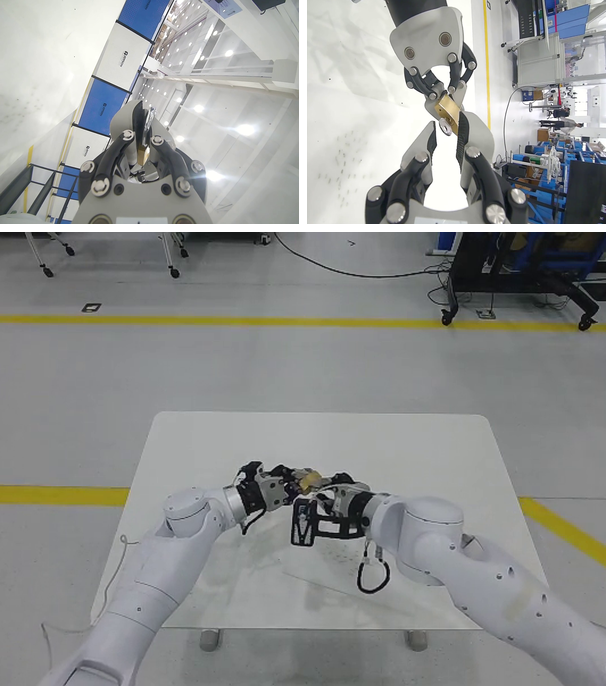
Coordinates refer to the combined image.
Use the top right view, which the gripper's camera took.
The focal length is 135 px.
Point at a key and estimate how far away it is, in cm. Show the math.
Position in the image: (445, 126)
Edge pixels: (439, 119), (451, 135)
Span in the image = √((451 - 439)² + (135 - 119)²) = 20 px
Actual span ≈ 2.1 cm
Distance from the camera = focal length × actual span / span in the image = 135 × 2.1 / 20 = 14.2 cm
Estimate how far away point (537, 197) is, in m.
2.120
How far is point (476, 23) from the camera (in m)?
1.917
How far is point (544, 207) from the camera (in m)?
1.797
